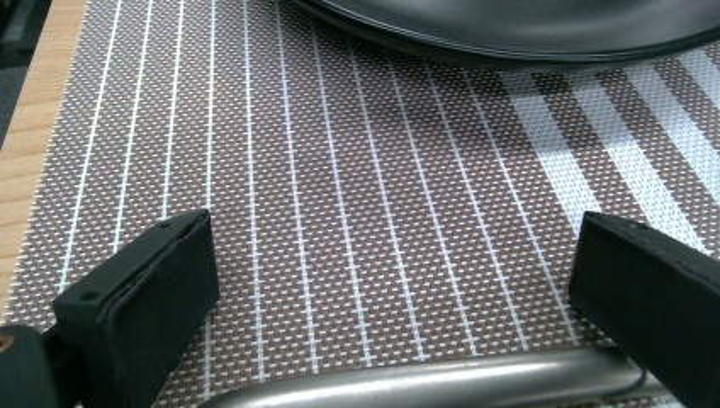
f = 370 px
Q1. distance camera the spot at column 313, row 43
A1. Approximately 13.9 centimetres.

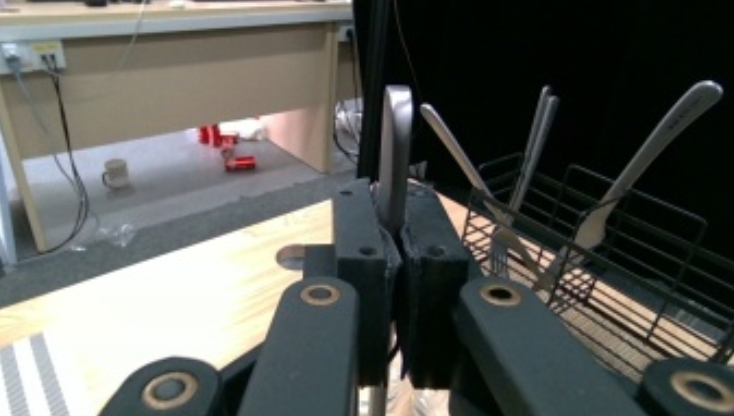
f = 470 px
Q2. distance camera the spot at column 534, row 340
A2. Approximately 6.4 centimetres.

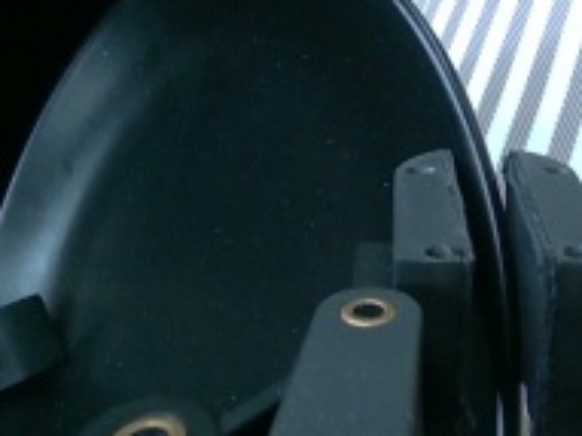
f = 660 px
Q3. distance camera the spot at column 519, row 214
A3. Approximately 8.6 centimetres.

